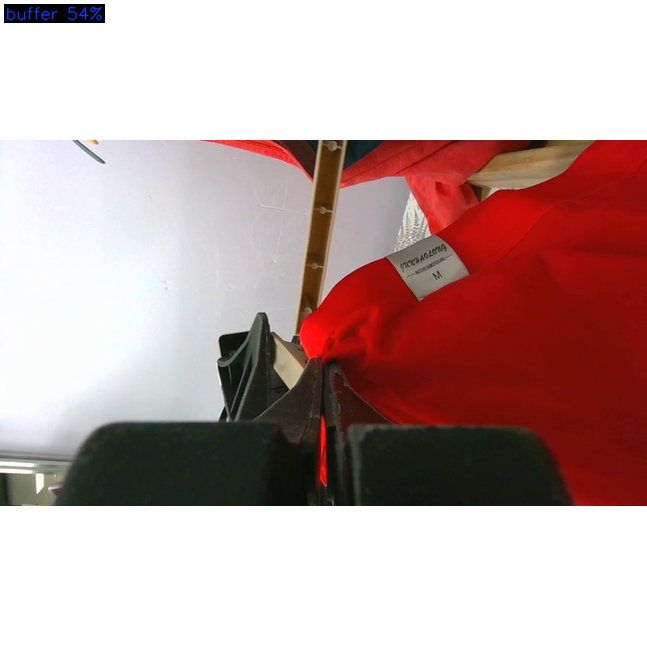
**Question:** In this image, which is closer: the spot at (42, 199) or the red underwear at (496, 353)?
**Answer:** The red underwear at (496, 353)

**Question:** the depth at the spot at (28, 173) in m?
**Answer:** 0.539 m

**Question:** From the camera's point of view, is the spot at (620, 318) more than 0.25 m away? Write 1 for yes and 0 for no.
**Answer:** 0

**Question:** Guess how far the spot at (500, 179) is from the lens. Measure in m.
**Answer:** 0.297 m

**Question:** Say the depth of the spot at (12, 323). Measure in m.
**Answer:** 0.622 m

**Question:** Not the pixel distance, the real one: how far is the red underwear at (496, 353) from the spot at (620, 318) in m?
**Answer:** 0.054 m

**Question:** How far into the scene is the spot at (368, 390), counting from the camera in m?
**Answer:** 0.139 m

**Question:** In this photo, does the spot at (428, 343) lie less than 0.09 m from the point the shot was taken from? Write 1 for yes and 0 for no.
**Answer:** 0

